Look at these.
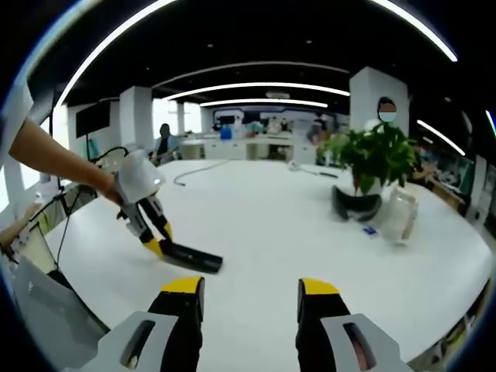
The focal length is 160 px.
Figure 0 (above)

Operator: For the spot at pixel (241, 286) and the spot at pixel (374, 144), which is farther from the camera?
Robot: the spot at pixel (374, 144)
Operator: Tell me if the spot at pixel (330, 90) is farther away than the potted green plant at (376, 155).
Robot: yes
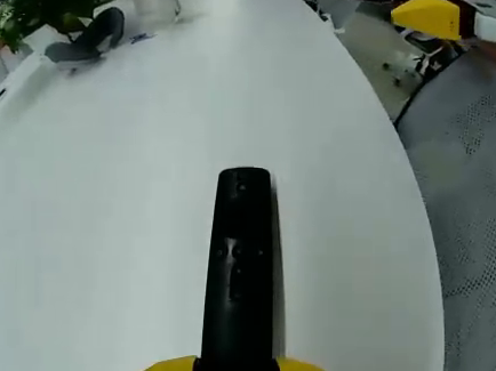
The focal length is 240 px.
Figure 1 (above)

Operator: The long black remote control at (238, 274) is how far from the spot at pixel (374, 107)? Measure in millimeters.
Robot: 250 millimetres
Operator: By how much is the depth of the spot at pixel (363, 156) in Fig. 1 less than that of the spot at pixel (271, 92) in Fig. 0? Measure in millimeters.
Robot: 4248 millimetres
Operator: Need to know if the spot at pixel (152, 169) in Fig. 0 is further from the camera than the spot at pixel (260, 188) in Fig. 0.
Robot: no
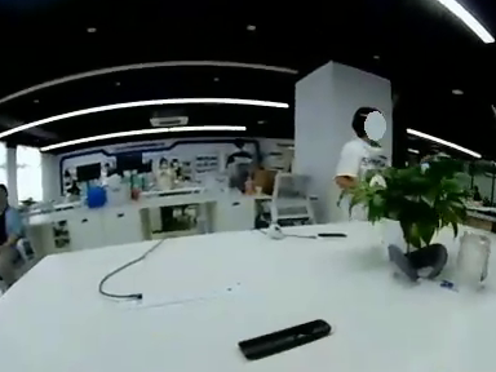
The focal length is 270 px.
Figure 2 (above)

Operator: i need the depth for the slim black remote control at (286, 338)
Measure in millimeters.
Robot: 354 millimetres
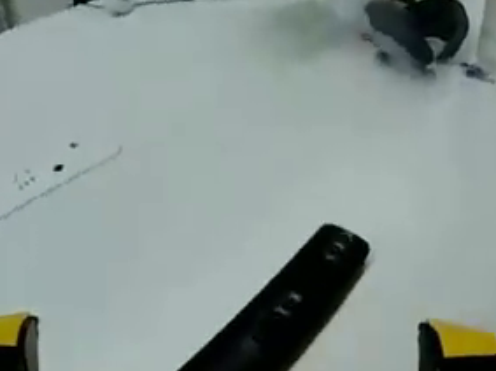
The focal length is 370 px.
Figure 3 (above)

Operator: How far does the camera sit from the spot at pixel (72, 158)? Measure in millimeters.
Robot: 312 millimetres
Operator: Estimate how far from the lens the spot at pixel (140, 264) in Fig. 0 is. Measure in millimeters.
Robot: 274 millimetres
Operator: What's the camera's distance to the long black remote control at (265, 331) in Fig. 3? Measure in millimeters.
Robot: 186 millimetres
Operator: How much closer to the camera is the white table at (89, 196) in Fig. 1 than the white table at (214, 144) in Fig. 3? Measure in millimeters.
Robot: 145 millimetres
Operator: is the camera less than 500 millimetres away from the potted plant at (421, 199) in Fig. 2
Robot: no
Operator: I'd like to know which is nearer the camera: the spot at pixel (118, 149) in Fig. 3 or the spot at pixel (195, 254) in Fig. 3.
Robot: the spot at pixel (195, 254) in Fig. 3
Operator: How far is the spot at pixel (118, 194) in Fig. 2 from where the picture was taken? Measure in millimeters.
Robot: 3086 millimetres
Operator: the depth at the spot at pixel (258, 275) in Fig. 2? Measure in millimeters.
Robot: 647 millimetres
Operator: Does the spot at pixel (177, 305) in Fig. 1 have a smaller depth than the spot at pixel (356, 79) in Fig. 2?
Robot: yes
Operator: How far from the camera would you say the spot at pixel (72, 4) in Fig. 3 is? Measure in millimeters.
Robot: 1983 millimetres
